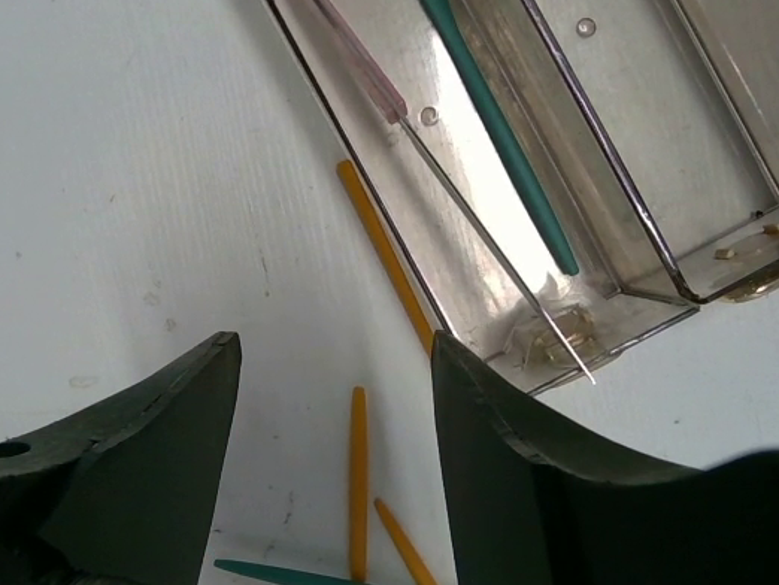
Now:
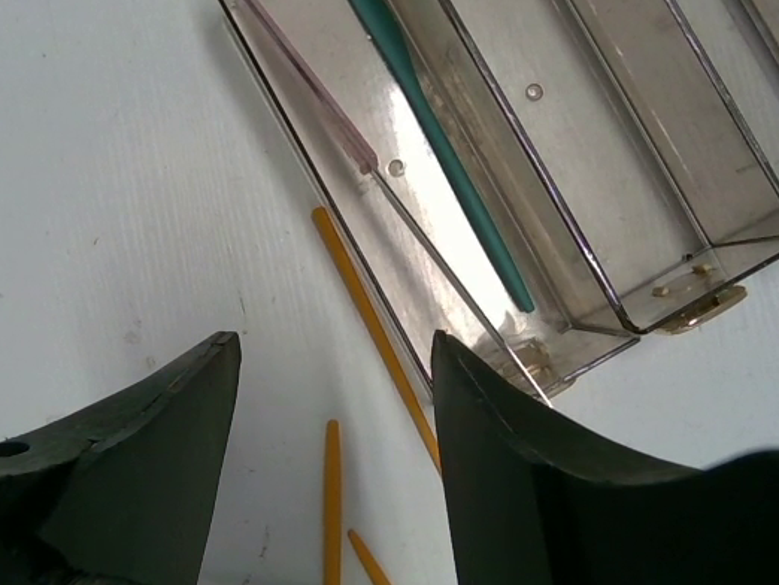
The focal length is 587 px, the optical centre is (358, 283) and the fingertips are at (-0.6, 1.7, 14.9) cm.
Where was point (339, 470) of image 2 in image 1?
[365, 437]
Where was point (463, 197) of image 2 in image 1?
[502, 148]
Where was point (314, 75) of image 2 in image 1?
[337, 14]
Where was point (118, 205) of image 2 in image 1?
[134, 159]
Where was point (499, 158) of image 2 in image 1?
[543, 104]
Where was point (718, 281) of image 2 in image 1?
out of view
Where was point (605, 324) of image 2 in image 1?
[659, 290]
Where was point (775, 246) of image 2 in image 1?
out of view
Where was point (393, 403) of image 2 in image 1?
[422, 368]
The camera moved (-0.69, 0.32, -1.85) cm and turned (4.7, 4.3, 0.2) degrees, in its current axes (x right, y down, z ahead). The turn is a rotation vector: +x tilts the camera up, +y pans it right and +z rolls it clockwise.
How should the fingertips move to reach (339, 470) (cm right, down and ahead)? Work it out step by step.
Match in image 1: (365, 437)
Lens distortion: small
With the camera's turn undone = (365, 437) rotated by (-4.7, -4.3, -0.2) degrees = (321, 490)
Disparity in y = 490 − 470 = 20 px
Pixels from centre = 490 − 283 = 207 px
Depth = (focal length × move down − pixels from centre × move ahead) ÷ disparity = (587 × 0.32 − 207 × (-1.85)) ÷ 20 = (187.84 − (-382.95)) ÷ 20 = 570.79 ÷ 20 = 28.5 cm
Right of the camera = (x − centre x) × depth ÷ focal length = (339 − 358) × 28.5 ÷ 587 = -0.9 cm
Down from the camera = (y − centre y) × depth ÷ focal length = (470 − 283) × 28.5 ÷ 587 = 9.1 cm
Offset = (right, down, depth) − fingertips = (-0.9, 9.1, 28.5) − (-0.6, 1.7, 14.9) = (-0.3, 7.4, 13.6) cm
Between the fingers? no
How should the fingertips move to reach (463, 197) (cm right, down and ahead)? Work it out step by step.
Match in image 1: (502, 148)
Lens distortion: small
With the camera's turn undone = (502, 148) rotated by (-4.7, -4.3, -0.2) degrees = (454, 199)
Disparity in x = 454 − 463 = -9 px, too small to triangulate
Depth ≈ 28.2 cm
Right of the camera = (x − centre x) × depth ÷ focal length = (463 − 358) × 28.2 ÷ 587 = 5.0 cm
Down from the camera = (y − centre y) × depth ÷ focal length = (197 − 283) × 28.2 ÷ 587 = -4.1 cm
Offset = (right, down, depth) − fingertips = (5.0, -4.1, 28.2) − (-0.6, 1.7, 14.9) = (5.6, -5.8, 13.3) cm
Between the fingers? no
